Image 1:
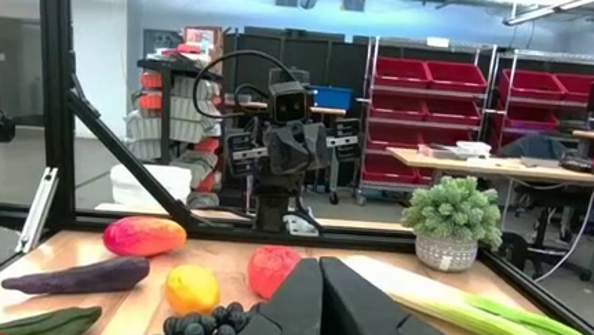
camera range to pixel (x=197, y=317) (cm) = 40
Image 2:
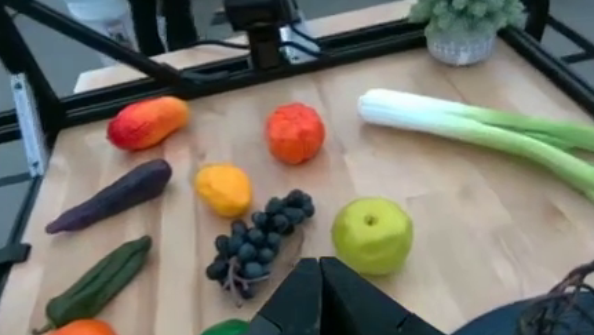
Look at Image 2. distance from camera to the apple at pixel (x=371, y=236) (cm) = 39
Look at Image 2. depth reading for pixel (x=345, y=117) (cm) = 62
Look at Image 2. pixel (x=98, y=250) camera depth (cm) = 50
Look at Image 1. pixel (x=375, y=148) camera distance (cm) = 421
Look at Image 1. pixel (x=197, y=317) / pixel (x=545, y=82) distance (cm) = 477
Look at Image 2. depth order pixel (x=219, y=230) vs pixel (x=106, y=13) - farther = pixel (x=106, y=13)
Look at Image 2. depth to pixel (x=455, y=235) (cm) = 45
